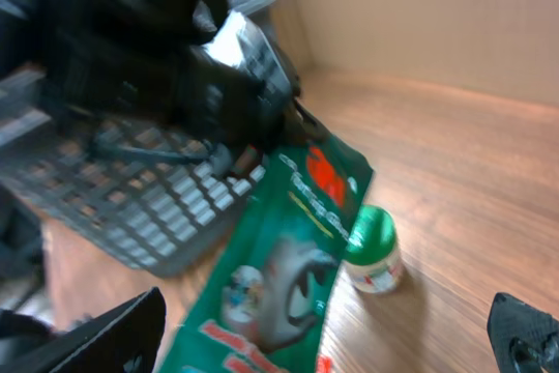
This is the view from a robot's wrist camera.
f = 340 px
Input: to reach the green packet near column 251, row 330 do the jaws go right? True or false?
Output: False
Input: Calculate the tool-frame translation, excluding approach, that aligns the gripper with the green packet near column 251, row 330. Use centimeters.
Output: 5 centimeters left; 10 centimeters down.
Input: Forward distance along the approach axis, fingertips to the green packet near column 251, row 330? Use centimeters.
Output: Approx. 8 centimeters.
